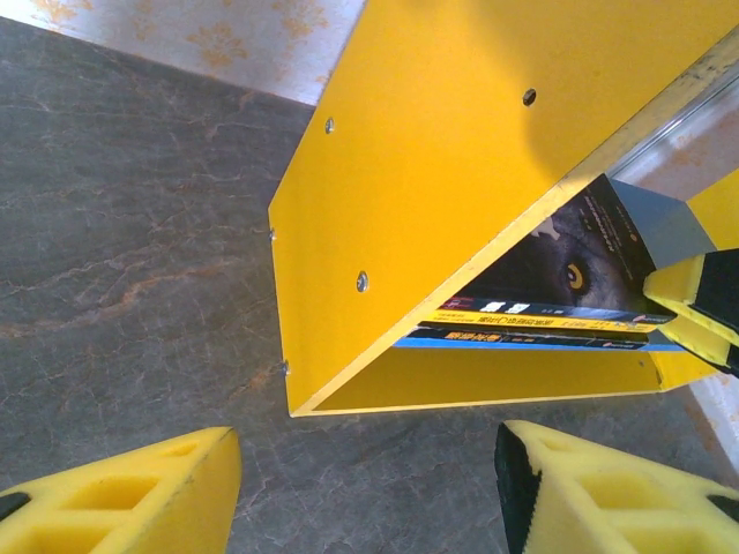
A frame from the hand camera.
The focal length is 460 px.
**Guess how far the surface at 151,173 is from the lens. (Unit: inches) Answer in a sentence.**
From where the picture was taken, the surface at 151,173 is about 15.6 inches away.

**Tell me the distance from the viewpoint to the surface at 120,285. (Unit: inches) Answer in a sentence.**
The depth of the surface at 120,285 is 13.1 inches.

**Out of the surface at 329,508 and the surface at 456,486, which one is the farther away? Answer in a sentence.**
Checking the surface at 329,508 against the surface at 456,486, the farther from the camera turns out to be the surface at 456,486.

**Does the gap between the lens and the surface at 58,40 exceed 11 inches? Yes or no?**
Yes

**Camera-to-surface at 680,341 range? (Unit: inches) Answer in a sentence.**
The z-distance from the camera to the surface at 680,341 is 12.6 inches.

**Is it more than 20 inches from the camera to the surface at 310,386? Yes or no?**
No

